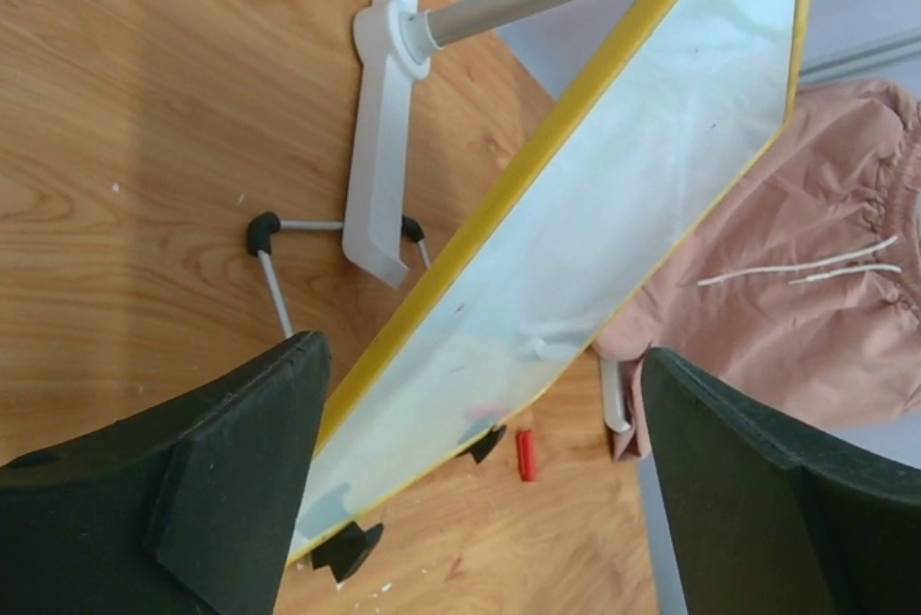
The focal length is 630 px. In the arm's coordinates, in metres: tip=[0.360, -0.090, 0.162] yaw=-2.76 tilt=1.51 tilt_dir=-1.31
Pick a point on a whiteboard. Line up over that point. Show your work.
Whiteboard: pixel (684, 58)
Going straight down, the gripper lands at: (384, 372)
Error right in the image: about -0.002 m
Error up in the image: about 0.069 m
Image right, in the arm's axes = (cos(yaw), sin(yaw)) = (cos(-2.76), sin(-2.76)) = (-0.928, -0.372)
Image up, in the arm's axes = (-sin(yaw), cos(yaw)) = (0.372, -0.928)
Move = error right * image right + error up * image up = -0.002 * (-0.928, -0.372) + 0.069 * (0.372, -0.928) = (0.028, -0.063) m
Goal = tip + move = (0.360, -0.090) + (0.028, -0.063) = (0.388, -0.153) m
Distance to move = sqrt(0.028^2 + (-0.063)^2) = 0.069 m
Lined up to begin with (within 0.02 m)? 0.069 >= 0.02, so no
